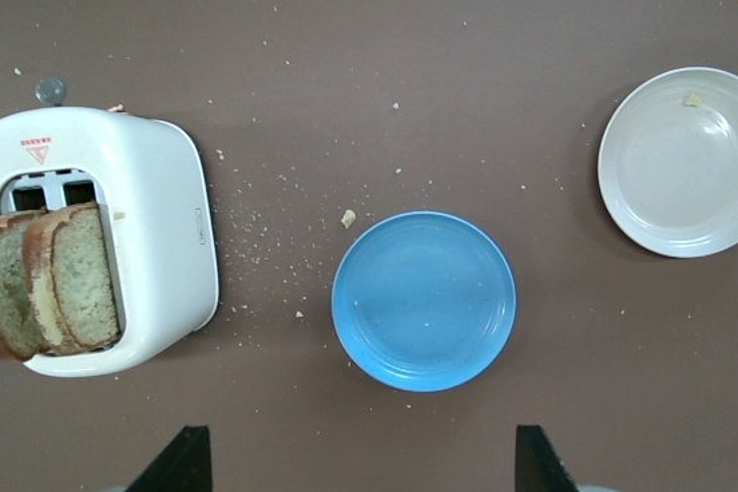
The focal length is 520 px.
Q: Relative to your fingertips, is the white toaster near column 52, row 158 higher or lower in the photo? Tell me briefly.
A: In the photo, the white toaster near column 52, row 158 appears higher than the fingertips.
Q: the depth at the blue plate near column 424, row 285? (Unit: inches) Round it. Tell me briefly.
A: Depth: 23 inches.
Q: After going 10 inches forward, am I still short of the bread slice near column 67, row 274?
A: no
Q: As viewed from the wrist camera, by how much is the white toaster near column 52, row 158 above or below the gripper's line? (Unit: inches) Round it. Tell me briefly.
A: Shift 4 inches up to line up.
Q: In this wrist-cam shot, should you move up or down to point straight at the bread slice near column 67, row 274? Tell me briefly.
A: Go up.
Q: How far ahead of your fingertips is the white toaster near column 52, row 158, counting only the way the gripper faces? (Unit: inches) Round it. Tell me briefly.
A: 10 inches from the fingertips.
